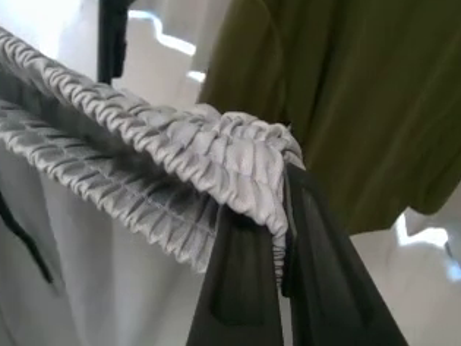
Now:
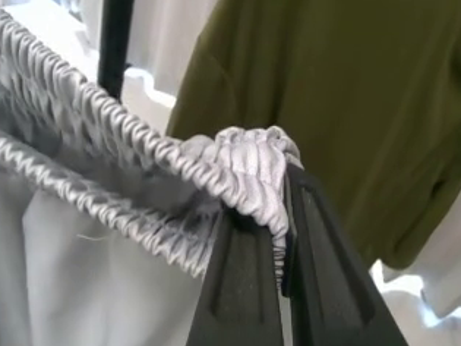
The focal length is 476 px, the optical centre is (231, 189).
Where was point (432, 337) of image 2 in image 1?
[456, 293]
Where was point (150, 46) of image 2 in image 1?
out of view
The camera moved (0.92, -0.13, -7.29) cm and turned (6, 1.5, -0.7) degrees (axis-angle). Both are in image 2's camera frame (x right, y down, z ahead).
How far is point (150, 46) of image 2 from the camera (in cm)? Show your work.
Match in image 1: out of view, so can't triangulate
Depth ≈ 167.2 cm
